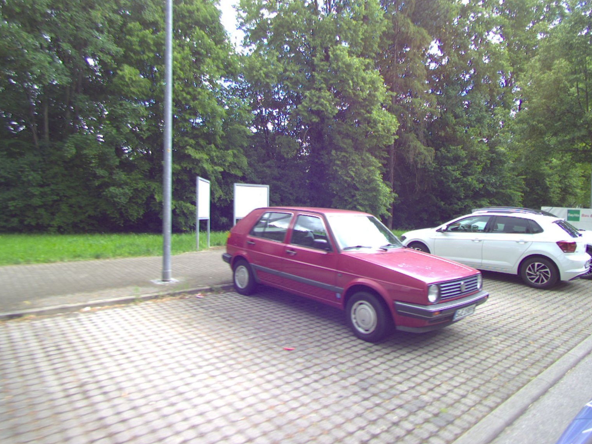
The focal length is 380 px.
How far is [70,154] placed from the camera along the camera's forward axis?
16.3 m

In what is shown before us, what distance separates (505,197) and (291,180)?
49.1ft

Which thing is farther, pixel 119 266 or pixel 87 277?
pixel 119 266

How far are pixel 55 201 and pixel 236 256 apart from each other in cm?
1679

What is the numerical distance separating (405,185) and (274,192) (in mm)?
14084

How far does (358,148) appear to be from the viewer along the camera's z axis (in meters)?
24.5

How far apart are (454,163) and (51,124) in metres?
24.1

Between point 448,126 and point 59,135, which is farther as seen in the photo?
point 448,126

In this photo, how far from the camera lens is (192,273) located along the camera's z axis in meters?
7.13

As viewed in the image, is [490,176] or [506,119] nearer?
[506,119]

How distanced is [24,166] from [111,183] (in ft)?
12.6

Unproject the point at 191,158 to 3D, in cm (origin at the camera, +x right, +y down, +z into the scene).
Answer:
(-495, -288, 1805)

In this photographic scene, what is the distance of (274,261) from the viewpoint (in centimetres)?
557

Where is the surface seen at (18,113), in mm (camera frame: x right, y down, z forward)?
(-15918, -6004, 21721)

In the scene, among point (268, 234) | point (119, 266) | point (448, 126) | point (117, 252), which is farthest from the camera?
point (448, 126)

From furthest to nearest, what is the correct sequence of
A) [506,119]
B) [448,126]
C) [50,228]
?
[448,126] → [50,228] → [506,119]

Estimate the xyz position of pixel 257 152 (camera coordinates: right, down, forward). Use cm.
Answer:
(-229, -391, 2244)

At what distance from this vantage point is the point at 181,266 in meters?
7.68

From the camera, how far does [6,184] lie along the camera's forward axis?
19.2 meters

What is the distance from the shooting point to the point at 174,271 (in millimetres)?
7237

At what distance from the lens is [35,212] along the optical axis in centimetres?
1873

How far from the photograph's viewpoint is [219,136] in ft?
73.4

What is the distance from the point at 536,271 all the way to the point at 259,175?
16.0m
